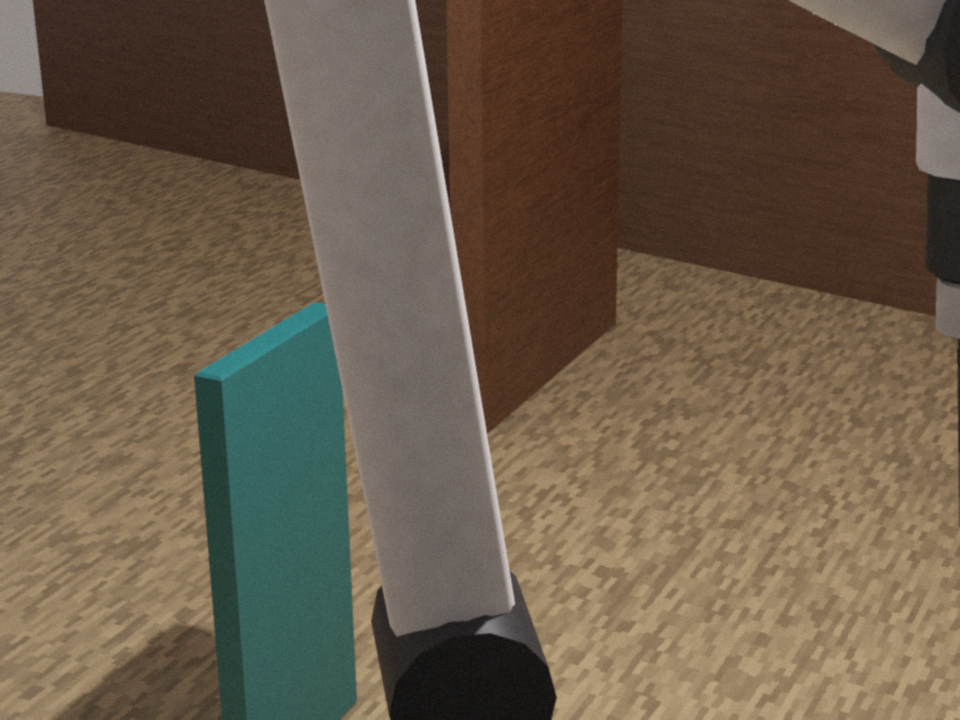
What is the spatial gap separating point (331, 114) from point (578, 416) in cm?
303.3

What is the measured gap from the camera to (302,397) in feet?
8.019

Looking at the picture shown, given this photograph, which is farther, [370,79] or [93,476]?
[93,476]

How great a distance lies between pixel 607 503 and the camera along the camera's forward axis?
11.127 ft

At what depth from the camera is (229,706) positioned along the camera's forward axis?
2.456 meters

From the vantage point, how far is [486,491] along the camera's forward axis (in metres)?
0.865

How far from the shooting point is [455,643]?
86.3cm

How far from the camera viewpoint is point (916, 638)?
291.6 centimetres

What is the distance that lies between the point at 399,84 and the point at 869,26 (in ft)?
0.742

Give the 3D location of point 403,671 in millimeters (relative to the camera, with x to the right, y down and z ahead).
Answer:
(-39, 157, 866)

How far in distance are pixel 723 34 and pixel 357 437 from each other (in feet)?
12.308

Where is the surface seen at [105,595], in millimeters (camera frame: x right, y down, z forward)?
(-672, 423, 3081)

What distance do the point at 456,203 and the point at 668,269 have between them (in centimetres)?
128.8

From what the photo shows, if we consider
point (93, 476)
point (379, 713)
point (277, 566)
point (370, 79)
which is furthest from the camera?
point (93, 476)

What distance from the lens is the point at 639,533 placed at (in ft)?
10.743

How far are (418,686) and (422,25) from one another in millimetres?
4304

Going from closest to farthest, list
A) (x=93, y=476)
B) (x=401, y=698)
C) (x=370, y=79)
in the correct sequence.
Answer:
(x=370, y=79)
(x=401, y=698)
(x=93, y=476)

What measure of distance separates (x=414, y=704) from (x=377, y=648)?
0.062 metres

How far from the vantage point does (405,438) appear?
2.730 feet

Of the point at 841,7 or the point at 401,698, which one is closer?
the point at 841,7

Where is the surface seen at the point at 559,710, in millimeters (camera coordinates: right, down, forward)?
(126, 557, 2729)

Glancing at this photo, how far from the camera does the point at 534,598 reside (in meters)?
3.054

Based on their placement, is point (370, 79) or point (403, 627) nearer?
point (370, 79)
